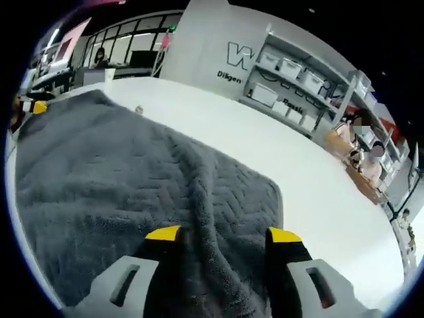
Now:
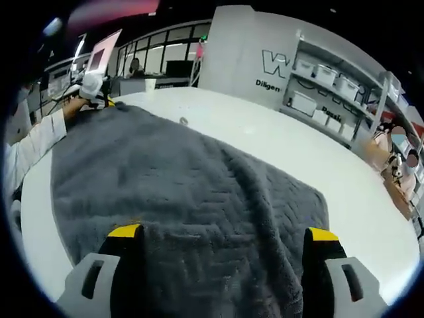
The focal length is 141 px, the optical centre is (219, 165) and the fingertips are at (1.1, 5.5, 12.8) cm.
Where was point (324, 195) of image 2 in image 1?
[278, 186]
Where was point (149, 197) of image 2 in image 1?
[88, 183]
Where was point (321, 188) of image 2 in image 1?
[276, 178]
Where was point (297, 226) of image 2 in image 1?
[242, 216]
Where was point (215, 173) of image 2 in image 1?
[156, 159]
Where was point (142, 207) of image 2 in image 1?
[82, 193]
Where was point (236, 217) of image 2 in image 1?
[171, 204]
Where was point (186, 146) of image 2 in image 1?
[134, 133]
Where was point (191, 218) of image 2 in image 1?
[125, 204]
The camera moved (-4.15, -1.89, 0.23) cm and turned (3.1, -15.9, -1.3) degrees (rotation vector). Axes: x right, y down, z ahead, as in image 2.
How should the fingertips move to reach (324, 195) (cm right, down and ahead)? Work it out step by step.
In image 1: (278, 186)
Lens distortion: too large to triangulate
Estimated depth ~ 22.0 cm
Right of the camera ~ 20.9 cm
Down from the camera ~ 6.1 cm
From the fingertips = (right, down, depth) - fingertips = (20.9, 6.1, 22.0) - (1.1, 5.5, 12.8) = (19.8, 0.6, 9.2) cm
Between the fingers? no
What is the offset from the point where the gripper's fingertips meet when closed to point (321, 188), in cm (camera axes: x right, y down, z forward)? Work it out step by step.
In image 1: (276, 178)
Lens distortion: too large to triangulate
Estimated depth ~ 23.9 cm
Right of the camera ~ 21.7 cm
Down from the camera ~ 4.9 cm
From the fingertips = (right, down, depth) - fingertips = (21.7, 4.9, 23.9) - (1.1, 5.5, 12.8) = (20.6, -0.6, 11.1) cm
Between the fingers? no
